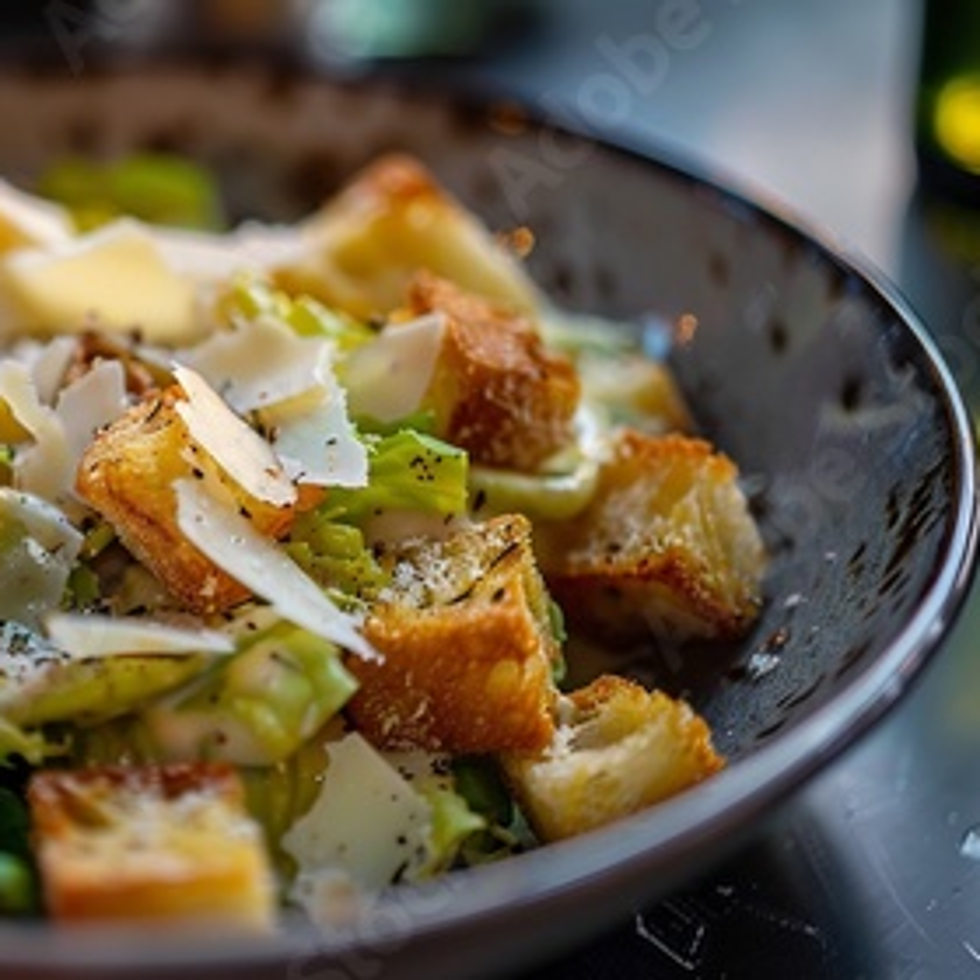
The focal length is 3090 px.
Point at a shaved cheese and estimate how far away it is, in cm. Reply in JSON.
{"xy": [264, 568], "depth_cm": 38.3}
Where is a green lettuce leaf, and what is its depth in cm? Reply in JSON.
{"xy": [134, 190], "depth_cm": 52.8}
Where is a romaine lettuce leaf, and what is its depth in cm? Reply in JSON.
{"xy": [253, 701], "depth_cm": 37.3}
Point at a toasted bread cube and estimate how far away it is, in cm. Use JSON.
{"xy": [400, 246], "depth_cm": 47.6}
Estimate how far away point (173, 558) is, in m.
0.389
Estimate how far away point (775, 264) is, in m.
0.455
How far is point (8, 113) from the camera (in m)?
0.536
